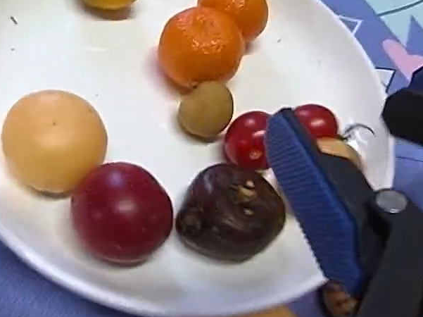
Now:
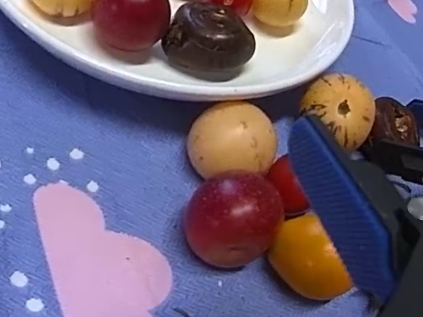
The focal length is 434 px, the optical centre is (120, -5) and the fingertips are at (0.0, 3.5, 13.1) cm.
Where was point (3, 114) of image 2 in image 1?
out of view
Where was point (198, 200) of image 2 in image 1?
out of view
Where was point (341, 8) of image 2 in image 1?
[381, 147]
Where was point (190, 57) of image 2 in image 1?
[208, 244]
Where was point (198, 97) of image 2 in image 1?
out of view
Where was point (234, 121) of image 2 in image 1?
out of view
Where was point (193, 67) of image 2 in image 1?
[212, 254]
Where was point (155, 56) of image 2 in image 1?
[165, 249]
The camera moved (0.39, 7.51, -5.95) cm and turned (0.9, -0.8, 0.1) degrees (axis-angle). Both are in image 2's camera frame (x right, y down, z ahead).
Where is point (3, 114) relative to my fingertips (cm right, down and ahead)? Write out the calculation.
Match in image 1: out of view, so can't triangulate
Depth by eye: about 19.3 cm
Right of the camera: about -5.5 cm
Down from the camera: about 5.6 cm
Offset = (right, down, depth) - fingertips = (-5.5, 5.6, 19.3) - (0.0, 3.5, 13.1) = (-5.5, 2.1, 6.2) cm
If I closed now, would that point be between the fingertips? no
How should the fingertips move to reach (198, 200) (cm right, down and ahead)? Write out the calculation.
Match in image 1: out of view, so can't triangulate
Depth by eye: about 14.9 cm
Right of the camera: about 3.0 cm
Down from the camera: about 7.8 cm
Offset = (right, down, depth) - fingertips = (3.0, 7.8, 14.9) - (0.0, 3.5, 13.1) = (3.0, 4.3, 1.8) cm
If I closed now, would that point be between the fingertips? no
